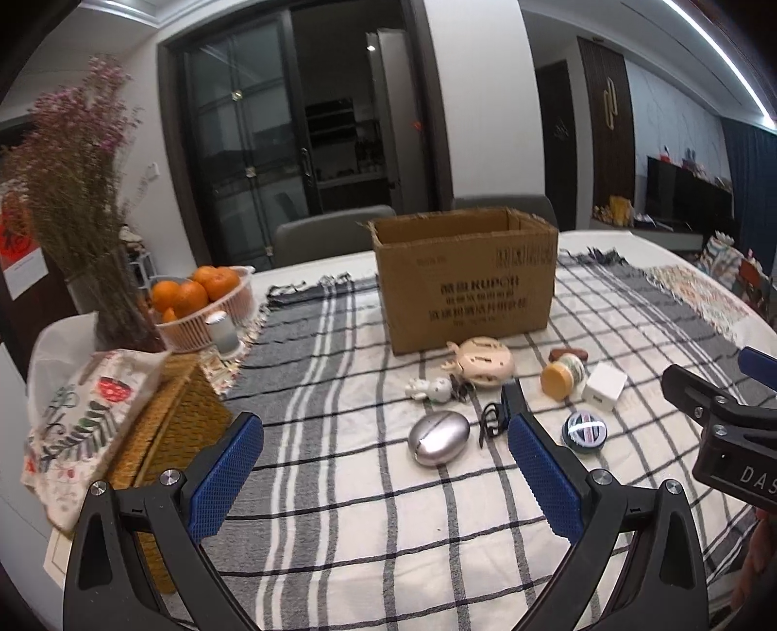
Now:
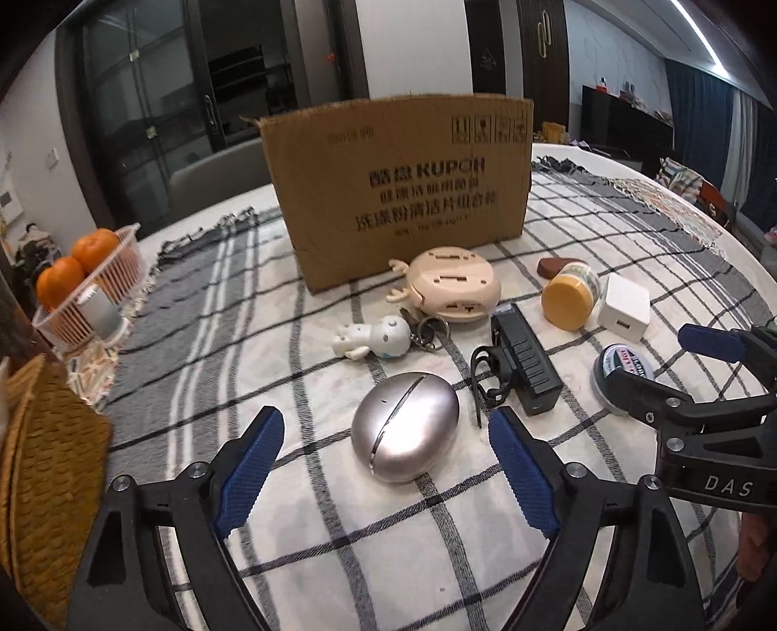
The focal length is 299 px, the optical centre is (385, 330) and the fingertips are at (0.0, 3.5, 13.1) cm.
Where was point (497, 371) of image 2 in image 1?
[498, 417]
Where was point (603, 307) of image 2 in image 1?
[585, 386]
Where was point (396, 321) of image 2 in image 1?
[444, 380]
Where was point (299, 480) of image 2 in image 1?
[371, 460]
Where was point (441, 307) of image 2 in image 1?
[473, 376]
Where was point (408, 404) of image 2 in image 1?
[441, 425]
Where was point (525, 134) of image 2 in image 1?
[550, 257]
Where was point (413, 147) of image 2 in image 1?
[470, 269]
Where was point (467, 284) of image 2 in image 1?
[491, 364]
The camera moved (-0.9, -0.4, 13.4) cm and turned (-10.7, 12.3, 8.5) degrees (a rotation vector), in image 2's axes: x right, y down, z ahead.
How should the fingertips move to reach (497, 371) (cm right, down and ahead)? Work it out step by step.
Match in image 1: (498, 417)
Lens distortion: too large to triangulate
Depth by eye ≈ 17.3 cm
Right of the camera ≈ 6.9 cm
Down from the camera ≈ 2.5 cm
From the fingertips = (right, down, depth) - fingertips = (6.9, 2.5, 17.3) - (0.0, 3.5, 13.1) = (6.9, -1.0, 4.2) cm
Between the fingers? no
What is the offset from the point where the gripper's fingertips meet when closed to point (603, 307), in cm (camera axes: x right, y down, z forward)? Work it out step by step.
Match in image 1: (585, 386)
Lens distortion: noticeable, but triangulation still works here
Without the rotation = (585, 386) rotated by (10.7, -12.3, -8.5) degrees = (503, 304)
Parallax in x = 503 - 603 = -100 px
Pixels from centre = 503 - 385 = 118 px
Depth = (focal length × move right - pixels from centre × move ahead) / parallax = (299 × (-0.9) - 118 × 13.4) / (-100) = (-269.1 - 1581.2) / (-100) = -1850.3 / (-100) = 18.5 cm
Right of the camera ≈ 16.8 cm
Down from the camera ≈ -1.7 cm
From the fingertips = (right, down, depth) - fingertips = (16.8, -1.7, 18.5) - (0.0, 3.5, 13.1) = (16.8, -5.2, 5.4) cm
Between the fingers? no
